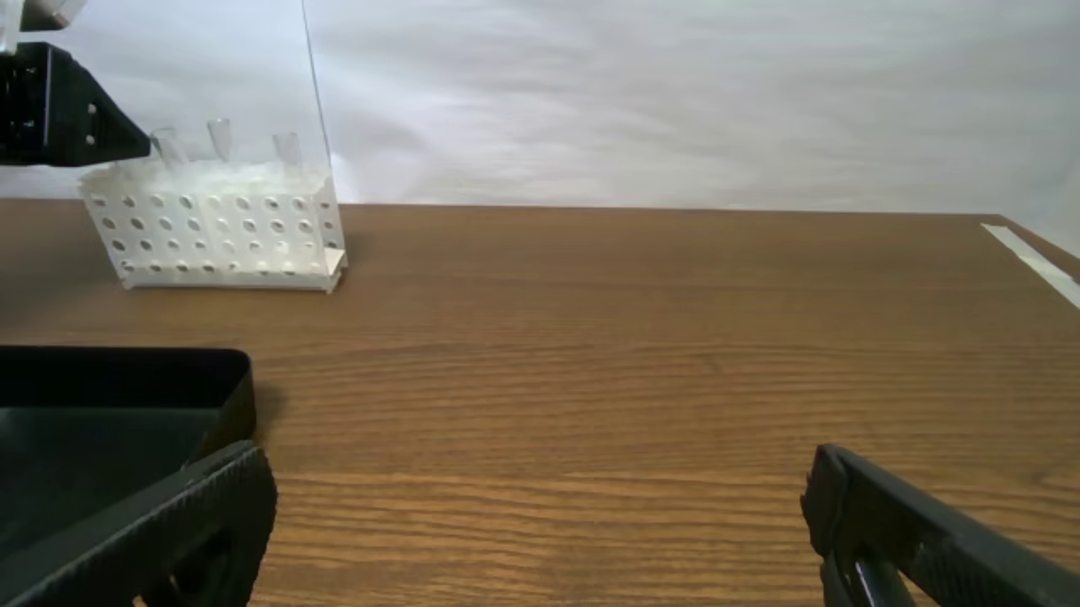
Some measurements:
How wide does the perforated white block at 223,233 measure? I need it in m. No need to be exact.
0.09 m wide.
